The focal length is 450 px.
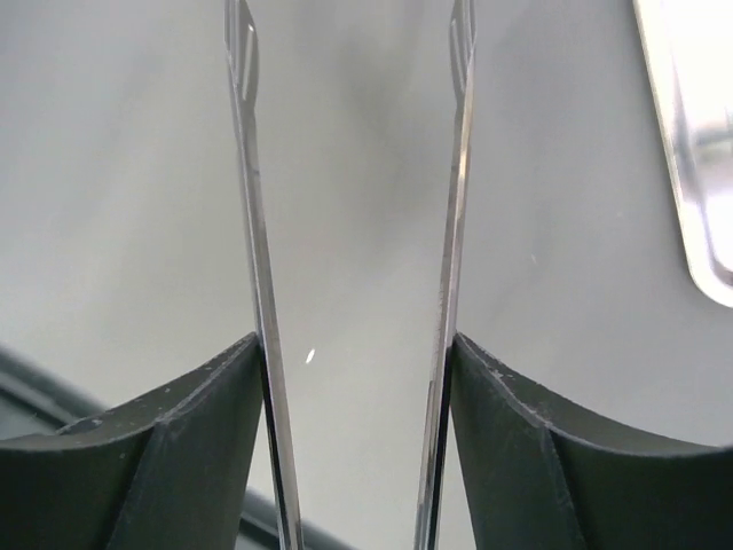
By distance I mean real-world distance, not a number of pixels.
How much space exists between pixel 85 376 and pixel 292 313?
0.528 feet

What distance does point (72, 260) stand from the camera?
293mm

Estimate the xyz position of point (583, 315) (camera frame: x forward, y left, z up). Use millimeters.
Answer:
(277, -135, -23)

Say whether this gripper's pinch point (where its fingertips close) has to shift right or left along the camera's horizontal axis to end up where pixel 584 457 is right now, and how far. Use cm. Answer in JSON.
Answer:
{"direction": "right", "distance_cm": 3.2}

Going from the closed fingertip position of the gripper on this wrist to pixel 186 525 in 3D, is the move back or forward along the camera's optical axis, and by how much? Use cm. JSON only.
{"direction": "back", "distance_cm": 6.9}

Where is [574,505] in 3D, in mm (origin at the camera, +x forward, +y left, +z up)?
(61, -29, -31)

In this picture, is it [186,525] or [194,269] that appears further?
[194,269]

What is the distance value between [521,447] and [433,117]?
0.697 ft

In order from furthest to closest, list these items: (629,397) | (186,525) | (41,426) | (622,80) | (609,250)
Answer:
1. (41,426)
2. (629,397)
3. (609,250)
4. (622,80)
5. (186,525)

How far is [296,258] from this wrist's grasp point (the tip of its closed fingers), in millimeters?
142

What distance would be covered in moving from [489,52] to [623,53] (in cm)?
7.1

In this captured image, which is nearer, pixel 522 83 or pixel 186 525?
pixel 186 525

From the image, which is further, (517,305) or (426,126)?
(517,305)

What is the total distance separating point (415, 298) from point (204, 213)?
141 mm

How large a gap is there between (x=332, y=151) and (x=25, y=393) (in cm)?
28.5

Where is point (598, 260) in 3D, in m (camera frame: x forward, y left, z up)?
(0.268, -0.139, 0.011)

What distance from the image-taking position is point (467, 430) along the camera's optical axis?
0.120 m

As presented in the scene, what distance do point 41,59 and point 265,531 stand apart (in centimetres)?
35.2

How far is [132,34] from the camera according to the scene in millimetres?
254

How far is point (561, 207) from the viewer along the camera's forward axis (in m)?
0.261

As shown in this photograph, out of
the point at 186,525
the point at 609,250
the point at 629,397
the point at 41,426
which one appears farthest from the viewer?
the point at 41,426

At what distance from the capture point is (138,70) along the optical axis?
259 mm

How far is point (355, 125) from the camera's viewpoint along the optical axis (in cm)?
25.8

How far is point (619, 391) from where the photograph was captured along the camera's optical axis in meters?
0.287

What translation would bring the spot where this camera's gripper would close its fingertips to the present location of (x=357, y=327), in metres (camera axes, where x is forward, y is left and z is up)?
(0.141, 0.002, -0.011)

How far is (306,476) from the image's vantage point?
32.2 centimetres

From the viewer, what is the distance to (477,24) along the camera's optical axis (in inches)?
9.47
